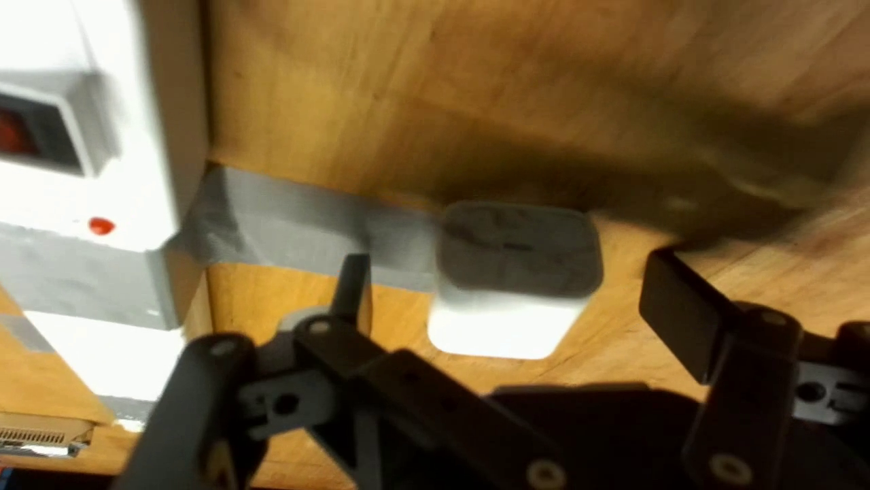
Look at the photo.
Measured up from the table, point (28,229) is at 29 mm.
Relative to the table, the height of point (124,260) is 29 mm.
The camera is 89 mm above the table.
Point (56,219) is 30 mm above the table.
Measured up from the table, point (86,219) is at 30 mm.
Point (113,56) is 26 mm above the table.
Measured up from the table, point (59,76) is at 31 mm.
